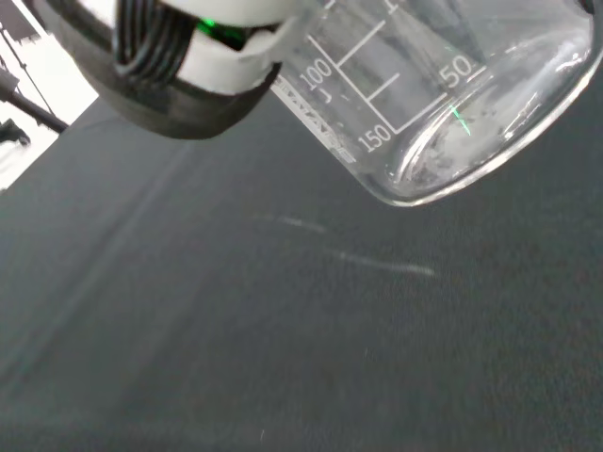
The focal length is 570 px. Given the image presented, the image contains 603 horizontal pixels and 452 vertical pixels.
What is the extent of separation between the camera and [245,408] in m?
0.259

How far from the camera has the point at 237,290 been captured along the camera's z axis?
323mm

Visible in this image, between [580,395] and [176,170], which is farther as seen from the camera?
[176,170]

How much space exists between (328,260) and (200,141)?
9.26 inches

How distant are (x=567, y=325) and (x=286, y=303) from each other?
0.134 m

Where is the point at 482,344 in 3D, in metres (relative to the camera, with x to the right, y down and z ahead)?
(0.071, 0.047, 0.230)

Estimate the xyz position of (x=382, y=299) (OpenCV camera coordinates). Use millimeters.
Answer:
(37, 34, 271)

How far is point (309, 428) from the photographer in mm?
236

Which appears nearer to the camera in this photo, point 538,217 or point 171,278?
point 538,217

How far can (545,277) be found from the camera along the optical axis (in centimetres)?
24.1

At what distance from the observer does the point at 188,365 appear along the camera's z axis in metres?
0.295

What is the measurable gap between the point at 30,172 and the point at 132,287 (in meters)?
0.336

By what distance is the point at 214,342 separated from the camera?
0.984 ft

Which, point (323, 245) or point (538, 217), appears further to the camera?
point (323, 245)

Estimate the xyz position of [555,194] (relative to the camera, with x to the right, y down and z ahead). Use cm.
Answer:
(11.9, -1.5, 27.4)

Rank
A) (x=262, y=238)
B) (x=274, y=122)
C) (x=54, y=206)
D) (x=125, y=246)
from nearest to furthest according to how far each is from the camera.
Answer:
(x=262, y=238)
(x=125, y=246)
(x=274, y=122)
(x=54, y=206)

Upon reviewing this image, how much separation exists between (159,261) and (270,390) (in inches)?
6.12

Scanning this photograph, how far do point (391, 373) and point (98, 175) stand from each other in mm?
395

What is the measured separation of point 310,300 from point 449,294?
0.071 metres

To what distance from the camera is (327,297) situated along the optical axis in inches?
11.36

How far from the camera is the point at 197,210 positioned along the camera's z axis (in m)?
0.412

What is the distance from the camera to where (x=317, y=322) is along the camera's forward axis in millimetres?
278

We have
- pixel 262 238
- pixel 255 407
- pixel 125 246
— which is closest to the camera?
pixel 255 407
